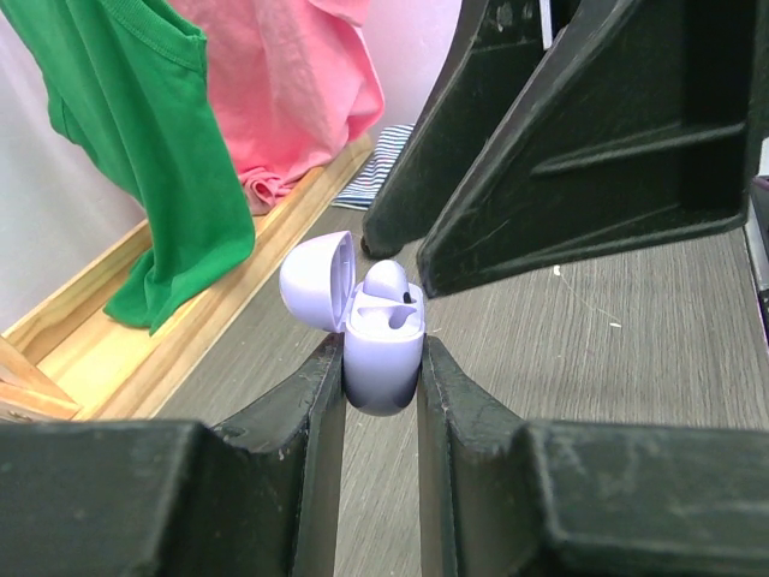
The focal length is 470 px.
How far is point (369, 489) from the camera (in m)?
0.319
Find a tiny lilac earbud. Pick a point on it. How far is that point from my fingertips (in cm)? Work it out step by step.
Where the fingertips would meet: pixel (377, 344), depth ≈ 14.9 cm
Tiny lilac earbud: pixel (386, 281), depth ≈ 13.4 cm
Forward = object depth - fingertip depth = 13.4 - 14.9 = -1.5 cm
Right of the fingertips ≈ 0.3 cm
Down from the fingertips ≈ -1.9 cm
Straight-line distance = sqrt(forward^2 + right^2 + down^2) = sqrt((-1.5)^2 + 0.3^2 + (-1.9)^2) = 2.4 cm
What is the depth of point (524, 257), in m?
0.115
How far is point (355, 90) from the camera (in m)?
0.592
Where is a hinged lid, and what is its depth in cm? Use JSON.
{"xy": [319, 269], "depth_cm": 11.8}
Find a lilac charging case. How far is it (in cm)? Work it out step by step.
Position in the image: (382, 327)
Edges: (314, 238), (414, 390)
Apparent size = sqrt((414 - 314)^2 + (390 - 238)^2) = 182 px
Actual size ≈ 4.8 cm
Distance from the camera = focal length * actual size / apparent size = 470 * 4.8 / 182 = 12.4 cm
